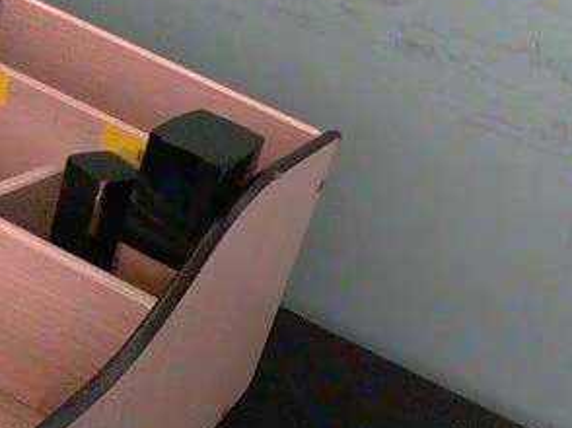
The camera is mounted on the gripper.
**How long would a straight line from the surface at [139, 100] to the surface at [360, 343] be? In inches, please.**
7.8 in.

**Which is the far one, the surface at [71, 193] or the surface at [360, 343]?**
The surface at [360, 343].

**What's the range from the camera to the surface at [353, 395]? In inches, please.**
15.5 in.

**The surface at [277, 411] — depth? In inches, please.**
14.4 in.

